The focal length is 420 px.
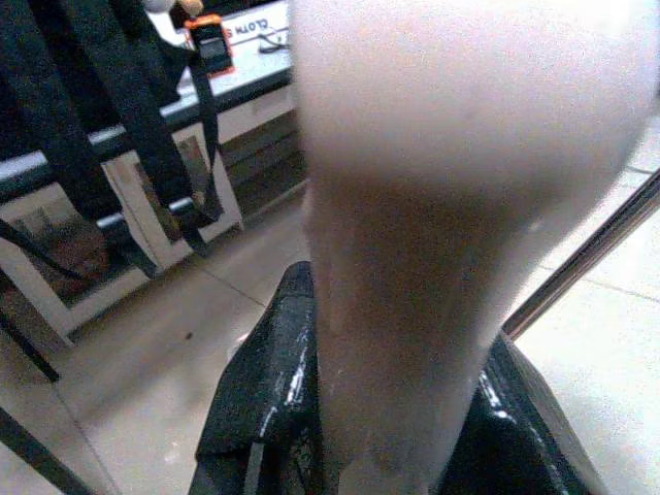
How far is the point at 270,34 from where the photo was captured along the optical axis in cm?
99.3

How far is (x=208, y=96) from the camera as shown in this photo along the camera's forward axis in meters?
0.573

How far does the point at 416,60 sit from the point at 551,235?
0.032 meters

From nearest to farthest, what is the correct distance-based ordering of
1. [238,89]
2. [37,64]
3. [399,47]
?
[399,47]
[37,64]
[238,89]

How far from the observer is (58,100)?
0.399 meters

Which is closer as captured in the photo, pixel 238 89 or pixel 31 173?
pixel 31 173

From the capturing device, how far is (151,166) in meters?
0.461

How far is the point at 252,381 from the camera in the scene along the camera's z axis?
61mm

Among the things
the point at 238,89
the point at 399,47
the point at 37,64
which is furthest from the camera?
the point at 238,89

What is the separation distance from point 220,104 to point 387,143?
2.007 feet

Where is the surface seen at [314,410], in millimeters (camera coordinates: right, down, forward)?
(-2, 23, 58)

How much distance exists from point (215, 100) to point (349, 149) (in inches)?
22.96

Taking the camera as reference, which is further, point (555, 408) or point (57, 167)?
point (57, 167)

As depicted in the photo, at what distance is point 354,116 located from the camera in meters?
0.058

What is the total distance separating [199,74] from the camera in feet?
1.873

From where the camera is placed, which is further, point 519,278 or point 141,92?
point 141,92

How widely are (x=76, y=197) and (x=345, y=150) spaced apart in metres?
0.469

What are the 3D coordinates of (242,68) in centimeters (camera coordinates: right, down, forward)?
(-15.2, -30.6, 72.2)

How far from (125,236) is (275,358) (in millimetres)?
475

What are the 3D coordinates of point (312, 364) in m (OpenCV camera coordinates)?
(-0.003, 0.017, 0.061)

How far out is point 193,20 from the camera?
67.1 centimetres

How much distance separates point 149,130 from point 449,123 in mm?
453

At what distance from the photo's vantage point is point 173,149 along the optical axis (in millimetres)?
468
